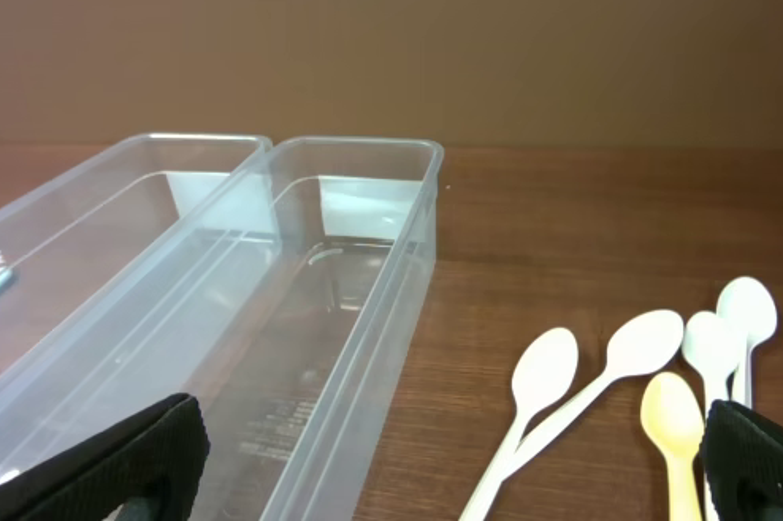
**How far forward must the end effector still travel before its fingertips draw even with the yellow spoon @ (671, 412)?**
~14.5 cm

**Along the gripper's pointing direction, would the glossy white spoon @ (745, 308) lie beyond a 12 cm advance? (yes/no)**
yes

**How should I move, left or right, to get my gripper in line with the container @ (259, 317)?**
left

**If the end effector travels 60 cm straight along where it's pointed, does it stop short of the container @ (259, 317)? (yes/no)**
no

**The gripper must shift which way to line up with the broad white spoon @ (547, 363), left or right?**
right

